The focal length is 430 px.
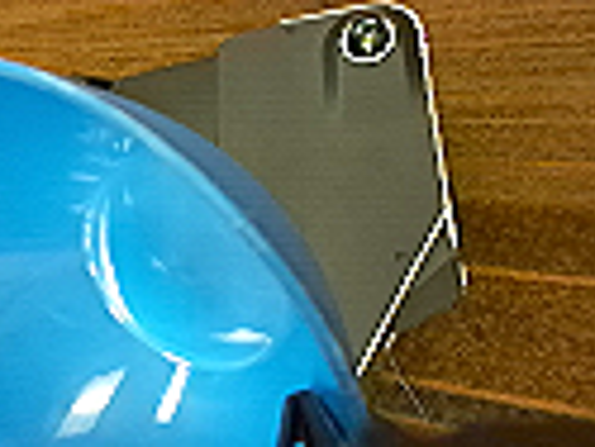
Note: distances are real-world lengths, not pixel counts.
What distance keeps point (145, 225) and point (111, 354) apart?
0.198 feet

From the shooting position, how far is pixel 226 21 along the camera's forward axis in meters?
0.638

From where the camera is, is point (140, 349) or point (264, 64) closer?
point (140, 349)

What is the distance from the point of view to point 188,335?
176mm

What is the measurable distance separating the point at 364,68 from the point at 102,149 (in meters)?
0.367

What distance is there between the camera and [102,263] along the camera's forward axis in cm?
17.7

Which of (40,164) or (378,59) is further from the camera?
(378,59)

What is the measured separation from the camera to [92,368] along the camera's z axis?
17.6cm

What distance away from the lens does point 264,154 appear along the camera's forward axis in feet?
1.533

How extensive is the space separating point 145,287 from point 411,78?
371mm

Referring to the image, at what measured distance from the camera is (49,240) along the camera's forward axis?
16.5 centimetres

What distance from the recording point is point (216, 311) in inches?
6.65

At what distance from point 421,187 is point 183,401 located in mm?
316

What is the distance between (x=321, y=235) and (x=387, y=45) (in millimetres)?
212

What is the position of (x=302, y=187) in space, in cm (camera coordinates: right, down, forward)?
(0.4, -3.7, 44.8)

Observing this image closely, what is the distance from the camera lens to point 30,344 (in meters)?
0.167

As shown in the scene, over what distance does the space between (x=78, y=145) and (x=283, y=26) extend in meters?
0.411

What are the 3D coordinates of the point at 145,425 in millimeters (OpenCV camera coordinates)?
(-63, 84, 173)

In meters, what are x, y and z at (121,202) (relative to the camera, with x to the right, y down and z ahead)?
(-0.071, -0.009, 0.167)

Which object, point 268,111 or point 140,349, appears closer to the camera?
point 140,349

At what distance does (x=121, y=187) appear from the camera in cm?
16.4
